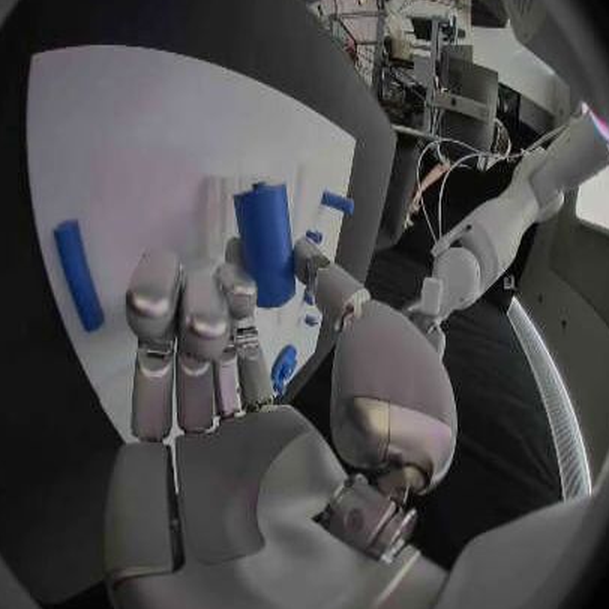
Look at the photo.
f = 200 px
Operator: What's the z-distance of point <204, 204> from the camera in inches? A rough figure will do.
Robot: 5
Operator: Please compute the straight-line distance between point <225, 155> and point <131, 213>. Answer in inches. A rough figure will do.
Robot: 3
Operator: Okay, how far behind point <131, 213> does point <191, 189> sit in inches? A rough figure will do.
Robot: 1
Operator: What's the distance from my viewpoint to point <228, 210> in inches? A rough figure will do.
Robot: 6
